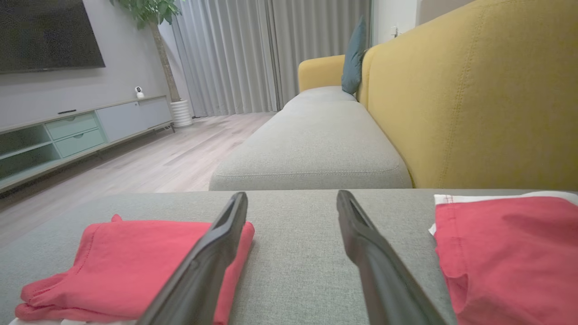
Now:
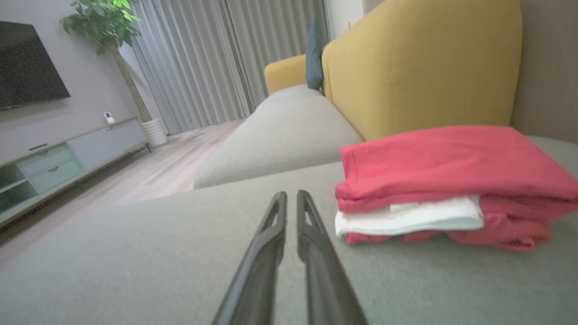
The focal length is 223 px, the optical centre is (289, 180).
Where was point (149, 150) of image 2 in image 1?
[173, 130]
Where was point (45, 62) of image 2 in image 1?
[86, 29]
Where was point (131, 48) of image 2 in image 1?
[170, 27]
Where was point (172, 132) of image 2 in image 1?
[198, 115]
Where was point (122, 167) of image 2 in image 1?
[144, 143]
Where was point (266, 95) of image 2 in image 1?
[297, 91]
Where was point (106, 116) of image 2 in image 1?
[137, 91]
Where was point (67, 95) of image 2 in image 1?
[103, 65]
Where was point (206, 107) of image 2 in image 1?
[234, 95]
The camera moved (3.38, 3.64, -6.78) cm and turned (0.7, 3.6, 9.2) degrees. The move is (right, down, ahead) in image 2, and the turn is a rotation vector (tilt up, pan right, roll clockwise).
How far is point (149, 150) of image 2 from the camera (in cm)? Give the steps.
Same point in image 1: (173, 130)
Lens distortion: small
Without the rotation = (173, 130) rotated by (-0.7, -3.6, -9.2) degrees = (148, 152)
Disparity in y = 152 - 150 = 2 px, too small to triangulate
Depth: about 302.5 cm
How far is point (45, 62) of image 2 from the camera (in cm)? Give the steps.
Same point in image 1: (86, 29)
Lens distortion: too large to triangulate
Depth: about 202.6 cm
